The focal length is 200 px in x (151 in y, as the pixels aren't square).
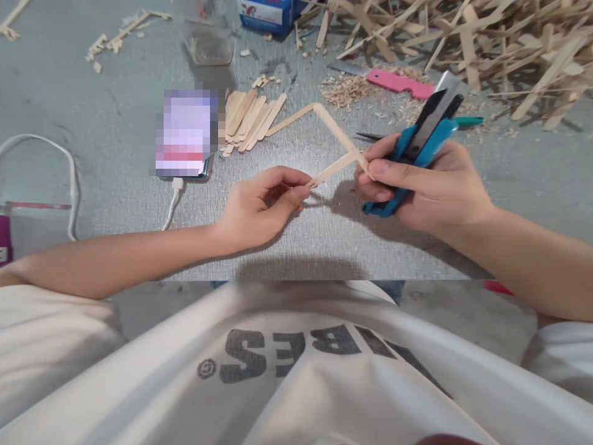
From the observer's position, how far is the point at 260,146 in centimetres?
27.2

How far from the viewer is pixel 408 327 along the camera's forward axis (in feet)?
0.77

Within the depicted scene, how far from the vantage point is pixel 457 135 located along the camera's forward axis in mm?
301

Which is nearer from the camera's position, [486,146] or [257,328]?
[257,328]

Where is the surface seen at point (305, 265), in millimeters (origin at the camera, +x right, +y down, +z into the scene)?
(9, 77, 273)

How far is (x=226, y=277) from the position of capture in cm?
26.5

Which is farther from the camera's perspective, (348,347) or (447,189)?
(348,347)

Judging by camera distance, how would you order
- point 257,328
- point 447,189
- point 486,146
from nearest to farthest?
point 447,189, point 257,328, point 486,146

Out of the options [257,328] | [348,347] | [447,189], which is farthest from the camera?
[257,328]

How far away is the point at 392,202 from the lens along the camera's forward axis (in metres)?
0.22

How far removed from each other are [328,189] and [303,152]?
76 mm

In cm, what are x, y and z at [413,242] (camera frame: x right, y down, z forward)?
(15.0, 3.4, 28.9)

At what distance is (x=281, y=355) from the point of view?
0.632 ft

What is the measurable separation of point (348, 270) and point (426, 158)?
7.38 inches

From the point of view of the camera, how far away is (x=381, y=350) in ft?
0.61

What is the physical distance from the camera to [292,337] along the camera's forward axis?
0.723 feet

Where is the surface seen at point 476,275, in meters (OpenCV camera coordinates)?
(0.225, 0.091, 0.296)

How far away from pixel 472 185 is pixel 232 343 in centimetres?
27.4

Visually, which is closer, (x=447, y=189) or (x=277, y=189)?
(x=447, y=189)

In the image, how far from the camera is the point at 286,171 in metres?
0.19

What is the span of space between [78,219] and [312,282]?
38.5 cm

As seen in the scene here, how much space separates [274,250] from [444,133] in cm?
21.8

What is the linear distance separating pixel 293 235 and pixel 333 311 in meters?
0.14
